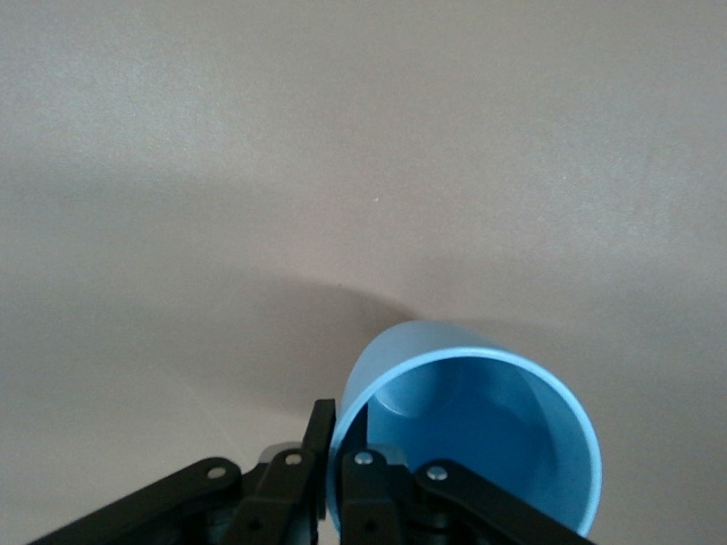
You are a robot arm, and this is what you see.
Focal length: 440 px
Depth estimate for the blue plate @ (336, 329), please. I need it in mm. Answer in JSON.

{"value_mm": null}

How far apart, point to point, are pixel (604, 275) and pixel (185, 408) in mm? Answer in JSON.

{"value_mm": 241}

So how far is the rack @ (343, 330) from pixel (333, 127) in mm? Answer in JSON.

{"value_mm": null}

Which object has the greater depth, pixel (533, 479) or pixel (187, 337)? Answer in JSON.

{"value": "pixel (187, 337)"}

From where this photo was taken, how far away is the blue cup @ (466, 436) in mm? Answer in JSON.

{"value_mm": 207}

